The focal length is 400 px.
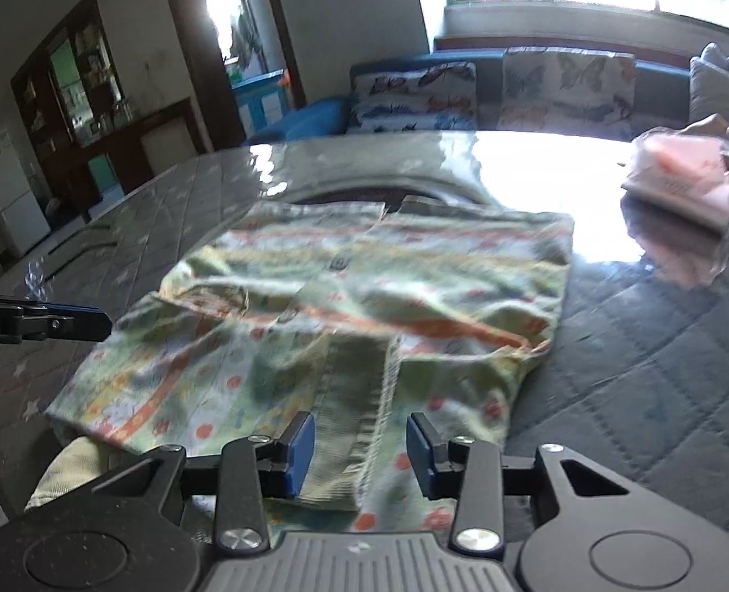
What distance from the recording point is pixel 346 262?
322mm

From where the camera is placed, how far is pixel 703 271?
23.3cm

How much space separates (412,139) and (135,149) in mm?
3078

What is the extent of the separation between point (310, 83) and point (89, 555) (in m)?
2.467

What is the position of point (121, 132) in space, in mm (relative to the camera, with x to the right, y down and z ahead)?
(-1757, -1229, 2387)

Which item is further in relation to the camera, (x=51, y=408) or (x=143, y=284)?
(x=143, y=284)

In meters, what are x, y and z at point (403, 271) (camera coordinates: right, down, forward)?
(0.030, -0.019, 0.304)

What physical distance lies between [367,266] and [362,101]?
1792 millimetres

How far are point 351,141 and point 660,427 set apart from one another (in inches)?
24.05

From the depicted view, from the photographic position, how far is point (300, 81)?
7.060 ft

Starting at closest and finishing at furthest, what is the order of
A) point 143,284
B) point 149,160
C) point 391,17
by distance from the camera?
point 143,284 → point 391,17 → point 149,160

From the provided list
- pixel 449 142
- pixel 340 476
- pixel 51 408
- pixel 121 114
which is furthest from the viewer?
pixel 121 114

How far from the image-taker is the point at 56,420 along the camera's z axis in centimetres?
21.1

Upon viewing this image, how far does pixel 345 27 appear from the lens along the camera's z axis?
1844 millimetres

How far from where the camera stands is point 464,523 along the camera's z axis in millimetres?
59

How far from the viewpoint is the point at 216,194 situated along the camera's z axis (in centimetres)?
56.0

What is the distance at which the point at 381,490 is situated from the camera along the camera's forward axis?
155 millimetres

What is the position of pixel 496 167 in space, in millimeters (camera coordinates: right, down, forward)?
(156, -154, 445)

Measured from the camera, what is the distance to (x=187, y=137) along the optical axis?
2.665 m

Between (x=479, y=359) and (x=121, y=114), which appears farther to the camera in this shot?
(x=121, y=114)

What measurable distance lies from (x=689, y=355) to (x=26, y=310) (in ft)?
1.255

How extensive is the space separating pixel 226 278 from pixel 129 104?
125.86 inches

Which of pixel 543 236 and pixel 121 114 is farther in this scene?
pixel 121 114
